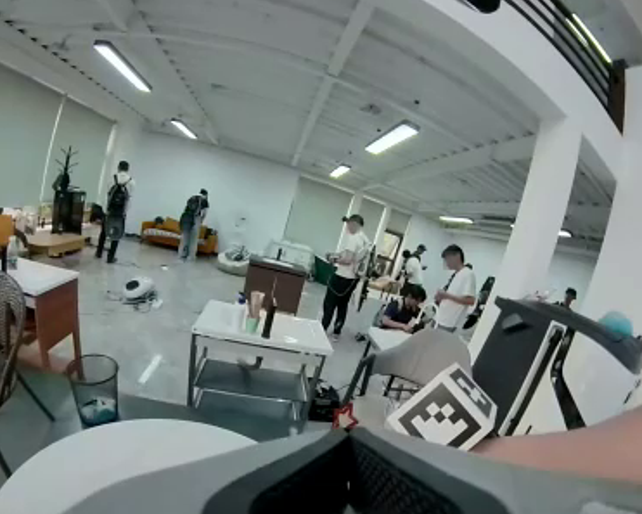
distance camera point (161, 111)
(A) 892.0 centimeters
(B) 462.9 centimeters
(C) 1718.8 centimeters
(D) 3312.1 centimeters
B
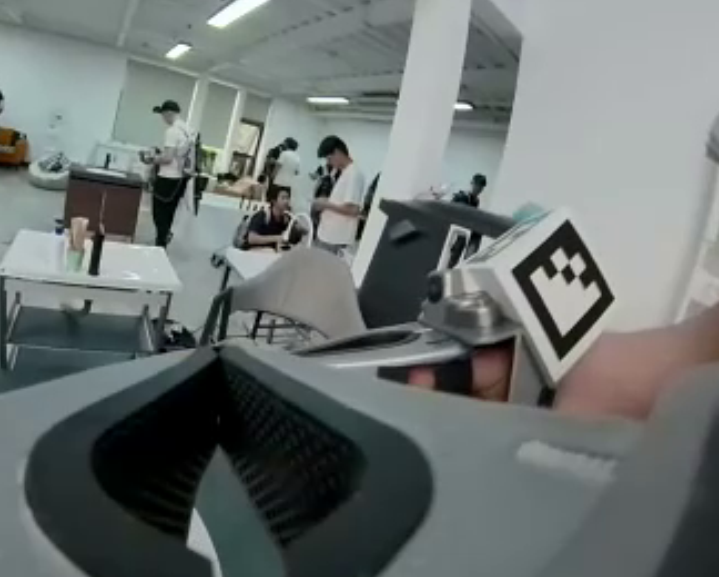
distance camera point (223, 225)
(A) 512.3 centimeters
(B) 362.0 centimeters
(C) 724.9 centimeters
B
